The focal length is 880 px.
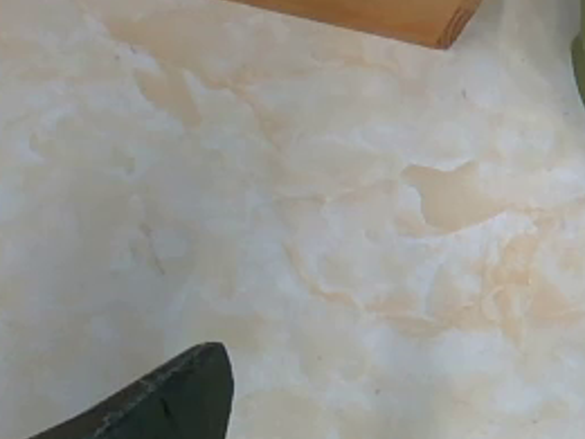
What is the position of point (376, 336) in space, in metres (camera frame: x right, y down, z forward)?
(0.032, 0.044, 0.328)

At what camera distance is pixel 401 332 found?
1.081 ft

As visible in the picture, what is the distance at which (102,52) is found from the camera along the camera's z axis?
345mm

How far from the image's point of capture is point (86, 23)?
34.7 cm

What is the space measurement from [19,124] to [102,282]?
2.50 inches

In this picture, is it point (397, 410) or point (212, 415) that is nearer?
point (212, 415)

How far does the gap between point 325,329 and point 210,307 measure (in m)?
0.042

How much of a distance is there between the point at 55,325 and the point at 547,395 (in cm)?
18.1

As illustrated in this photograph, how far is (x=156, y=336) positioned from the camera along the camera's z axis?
1.050 feet

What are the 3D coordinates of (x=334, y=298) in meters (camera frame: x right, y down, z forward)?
(0.016, 0.029, 0.330)

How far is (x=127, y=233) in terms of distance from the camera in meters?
0.328

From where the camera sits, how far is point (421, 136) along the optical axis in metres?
0.351

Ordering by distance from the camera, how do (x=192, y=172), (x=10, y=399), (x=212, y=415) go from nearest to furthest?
1. (x=212, y=415)
2. (x=10, y=399)
3. (x=192, y=172)

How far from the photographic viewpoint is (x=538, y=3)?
374 millimetres

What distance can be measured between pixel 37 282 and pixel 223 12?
12.3 centimetres

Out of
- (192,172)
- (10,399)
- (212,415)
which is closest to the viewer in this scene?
(212,415)

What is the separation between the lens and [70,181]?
33.1 centimetres

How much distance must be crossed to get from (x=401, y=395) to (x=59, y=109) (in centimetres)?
16.1

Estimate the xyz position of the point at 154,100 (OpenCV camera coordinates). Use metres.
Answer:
(-0.049, -0.044, 0.342)

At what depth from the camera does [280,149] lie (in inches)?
13.50

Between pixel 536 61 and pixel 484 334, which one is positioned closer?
pixel 484 334

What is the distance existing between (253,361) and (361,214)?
0.069 m
